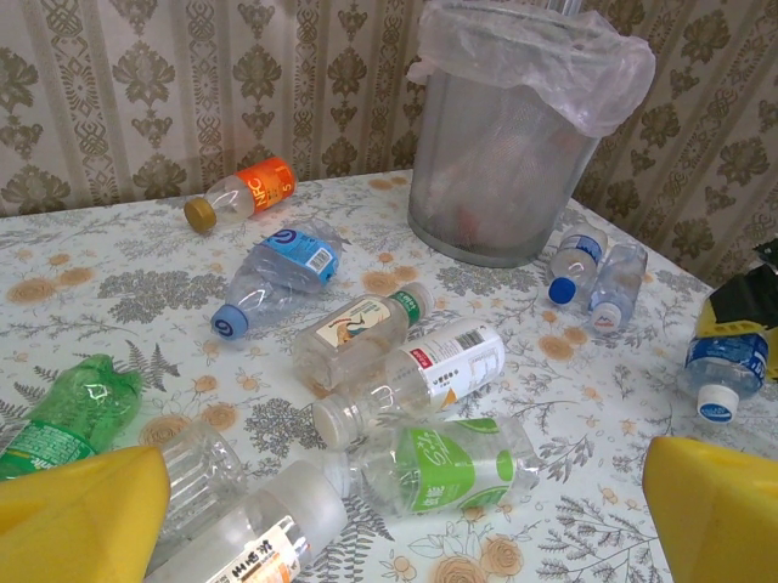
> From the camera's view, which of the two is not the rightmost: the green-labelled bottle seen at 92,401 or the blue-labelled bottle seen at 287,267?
The green-labelled bottle.
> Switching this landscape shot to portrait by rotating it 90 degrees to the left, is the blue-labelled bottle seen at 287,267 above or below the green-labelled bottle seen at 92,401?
Above.
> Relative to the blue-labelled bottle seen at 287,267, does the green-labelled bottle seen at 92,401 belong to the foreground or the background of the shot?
The foreground.
